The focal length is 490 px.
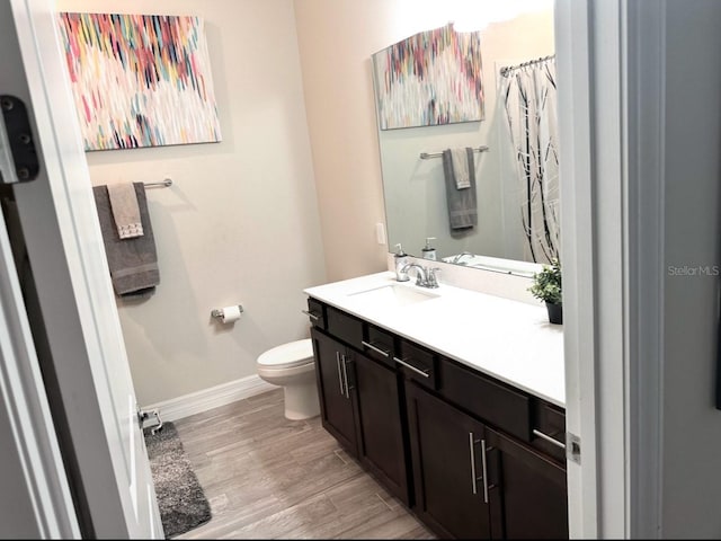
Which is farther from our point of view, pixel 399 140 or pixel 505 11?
pixel 399 140

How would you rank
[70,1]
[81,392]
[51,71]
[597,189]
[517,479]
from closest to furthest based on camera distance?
[81,392] < [597,189] < [51,71] < [517,479] < [70,1]

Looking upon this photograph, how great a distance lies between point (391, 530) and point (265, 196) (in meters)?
2.33

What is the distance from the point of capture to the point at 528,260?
1.91m

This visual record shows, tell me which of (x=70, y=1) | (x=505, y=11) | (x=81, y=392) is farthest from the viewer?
(x=70, y=1)

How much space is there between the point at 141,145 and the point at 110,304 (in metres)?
1.69

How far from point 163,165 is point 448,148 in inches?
56.9

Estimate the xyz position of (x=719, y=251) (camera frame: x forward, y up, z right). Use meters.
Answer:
(0.76, 0.03, 0.55)

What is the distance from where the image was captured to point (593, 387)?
65cm

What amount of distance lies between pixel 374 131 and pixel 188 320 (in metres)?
1.40

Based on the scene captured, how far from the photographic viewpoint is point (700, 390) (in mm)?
749

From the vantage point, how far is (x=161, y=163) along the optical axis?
8.29 ft

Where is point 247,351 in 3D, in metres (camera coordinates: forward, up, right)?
(2.74, -0.45, -0.63)

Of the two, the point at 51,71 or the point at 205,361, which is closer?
the point at 51,71

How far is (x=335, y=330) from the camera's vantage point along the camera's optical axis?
2.15 m

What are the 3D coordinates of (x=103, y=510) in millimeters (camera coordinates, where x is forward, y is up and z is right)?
(481, -234, -251)

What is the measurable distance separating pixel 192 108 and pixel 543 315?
6.33ft

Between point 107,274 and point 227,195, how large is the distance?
5.19 ft

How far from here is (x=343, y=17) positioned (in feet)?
7.97

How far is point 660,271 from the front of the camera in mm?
626

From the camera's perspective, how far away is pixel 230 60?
245 centimetres

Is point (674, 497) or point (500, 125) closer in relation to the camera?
point (674, 497)

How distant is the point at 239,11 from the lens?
2.38 metres
